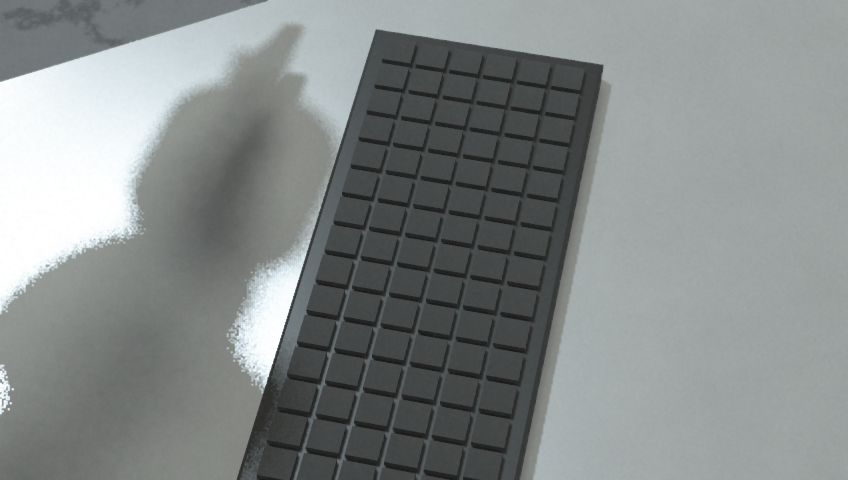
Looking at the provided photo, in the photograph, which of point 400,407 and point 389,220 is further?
point 389,220

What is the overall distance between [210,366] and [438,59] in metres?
0.22

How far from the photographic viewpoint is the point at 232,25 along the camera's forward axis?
103.1 centimetres

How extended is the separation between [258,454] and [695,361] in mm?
223

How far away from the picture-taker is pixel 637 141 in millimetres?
979

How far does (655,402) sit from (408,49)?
9.87 inches

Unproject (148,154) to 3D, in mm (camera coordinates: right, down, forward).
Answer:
(-150, -47, 975)

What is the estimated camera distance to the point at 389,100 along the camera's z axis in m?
0.97

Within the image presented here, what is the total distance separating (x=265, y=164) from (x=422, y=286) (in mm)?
127

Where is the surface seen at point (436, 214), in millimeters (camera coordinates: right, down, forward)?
(6, -13, 929)

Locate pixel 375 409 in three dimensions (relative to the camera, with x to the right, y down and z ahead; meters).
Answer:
(-0.023, 0.081, 0.860)

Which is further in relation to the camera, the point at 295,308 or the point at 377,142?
the point at 377,142

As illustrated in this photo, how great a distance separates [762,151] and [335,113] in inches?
9.24

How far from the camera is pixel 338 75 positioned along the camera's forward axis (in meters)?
1.01

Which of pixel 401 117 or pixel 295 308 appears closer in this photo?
pixel 295 308

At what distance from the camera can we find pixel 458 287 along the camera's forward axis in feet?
2.96

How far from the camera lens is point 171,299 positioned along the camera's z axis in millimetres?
919

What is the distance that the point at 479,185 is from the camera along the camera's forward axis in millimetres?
940

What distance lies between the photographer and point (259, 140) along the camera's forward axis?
3.217ft

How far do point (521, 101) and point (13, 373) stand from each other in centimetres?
30.5

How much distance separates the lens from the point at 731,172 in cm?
96.7
